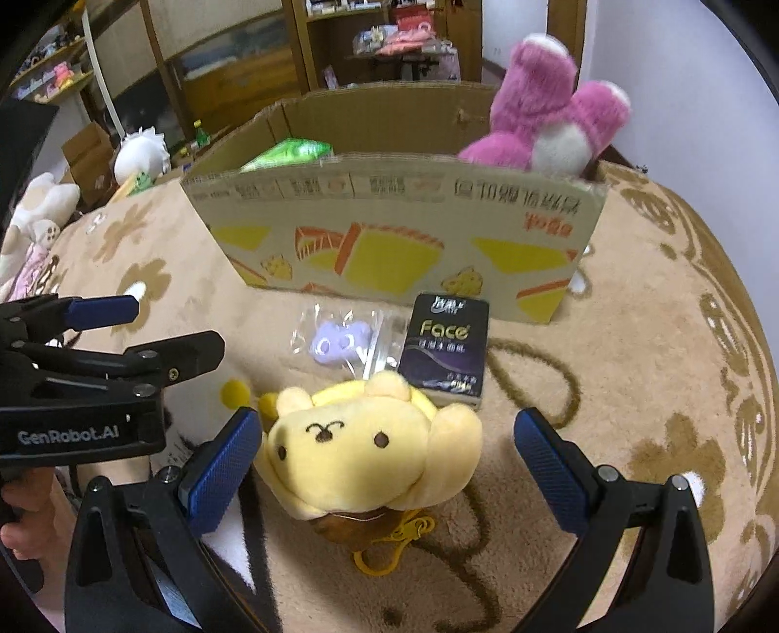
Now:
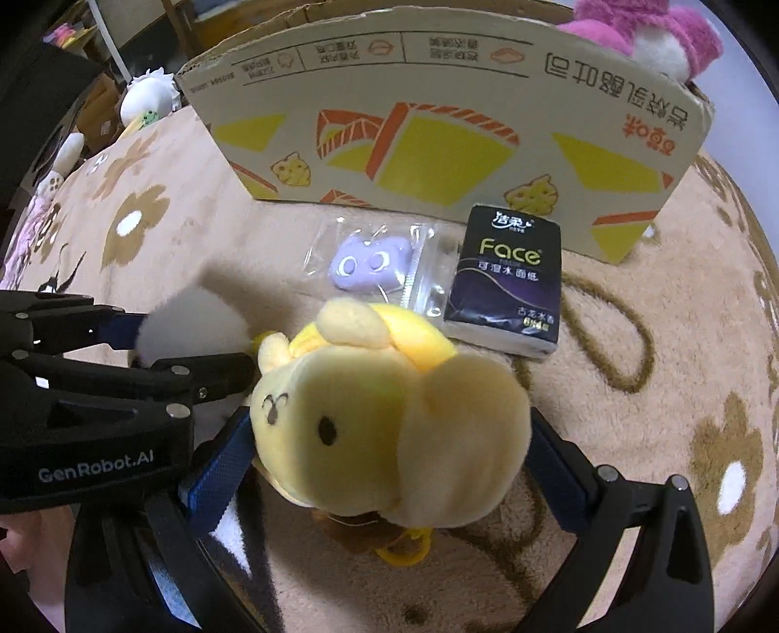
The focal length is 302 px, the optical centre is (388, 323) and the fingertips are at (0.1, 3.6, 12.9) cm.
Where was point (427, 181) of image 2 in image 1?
[381, 277]
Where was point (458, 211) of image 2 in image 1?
[408, 297]
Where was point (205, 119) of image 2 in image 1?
[206, 220]
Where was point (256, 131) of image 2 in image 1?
[248, 236]
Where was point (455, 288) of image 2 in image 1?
[401, 361]
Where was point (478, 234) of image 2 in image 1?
[420, 318]
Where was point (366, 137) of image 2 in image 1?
[332, 246]
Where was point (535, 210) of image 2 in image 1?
[467, 292]
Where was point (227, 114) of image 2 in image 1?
[224, 221]
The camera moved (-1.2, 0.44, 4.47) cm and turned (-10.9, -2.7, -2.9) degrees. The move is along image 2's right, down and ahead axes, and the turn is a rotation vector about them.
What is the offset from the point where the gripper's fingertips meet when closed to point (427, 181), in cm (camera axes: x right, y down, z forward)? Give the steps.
In image 1: (381, 277)
Lens distortion: too large to triangulate
Estimated depth ≈ 12.9 cm
Right of the camera ≈ 1.8 cm
Down from the camera ≈ -6.6 cm
From the fingertips = (right, down, depth) - fingertips = (1.8, -6.6, 12.9) - (0.1, 3.6, 12.9) = (1.7, -10.2, 0.0) cm
Would closing now pinch that exact spot? no
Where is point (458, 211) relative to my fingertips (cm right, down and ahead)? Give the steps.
In image 1: (408, 297)
Lens distortion: too large to triangulate
Estimated depth ≈ 14.1 cm
Right of the camera ≈ 3.5 cm
Down from the camera ≈ -5.6 cm
From the fingertips = (right, down, depth) - fingertips = (3.5, -5.6, 14.1) - (0.1, 3.6, 12.9) = (3.4, -9.2, 1.2) cm
Would closing now pinch that exact spot? no
